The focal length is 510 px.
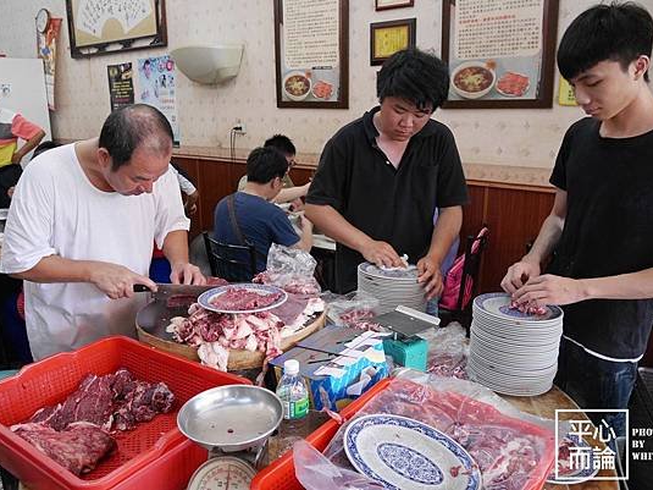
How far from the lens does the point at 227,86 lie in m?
5.19

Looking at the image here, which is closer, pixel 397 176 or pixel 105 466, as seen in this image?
pixel 105 466

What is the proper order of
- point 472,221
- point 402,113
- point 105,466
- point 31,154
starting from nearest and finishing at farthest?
point 105,466 < point 402,113 < point 472,221 < point 31,154

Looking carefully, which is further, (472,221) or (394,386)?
(472,221)

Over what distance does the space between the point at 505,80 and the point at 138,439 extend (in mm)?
3180

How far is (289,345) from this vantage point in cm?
145

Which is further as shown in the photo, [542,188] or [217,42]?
[217,42]

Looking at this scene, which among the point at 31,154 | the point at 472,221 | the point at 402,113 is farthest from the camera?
the point at 31,154

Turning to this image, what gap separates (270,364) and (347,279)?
1.01 metres

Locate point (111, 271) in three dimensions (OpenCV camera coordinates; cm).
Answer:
(-66, 8, 158)

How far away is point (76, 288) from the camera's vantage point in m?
1.76

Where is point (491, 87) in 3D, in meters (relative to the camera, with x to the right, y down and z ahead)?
(1.12, -1.07, 3.51)

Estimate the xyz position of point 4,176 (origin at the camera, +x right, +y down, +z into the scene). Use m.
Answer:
(-3.41, -0.72, 5.40)

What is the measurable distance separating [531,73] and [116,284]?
2912 mm

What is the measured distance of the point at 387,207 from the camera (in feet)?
7.14

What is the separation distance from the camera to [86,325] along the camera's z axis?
1.79 metres

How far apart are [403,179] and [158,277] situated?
7.15 feet

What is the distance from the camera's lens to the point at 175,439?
0.98 meters

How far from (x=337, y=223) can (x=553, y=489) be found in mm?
1292

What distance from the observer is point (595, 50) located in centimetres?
142

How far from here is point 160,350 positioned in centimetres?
142

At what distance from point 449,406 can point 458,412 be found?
23mm

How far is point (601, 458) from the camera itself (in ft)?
3.72
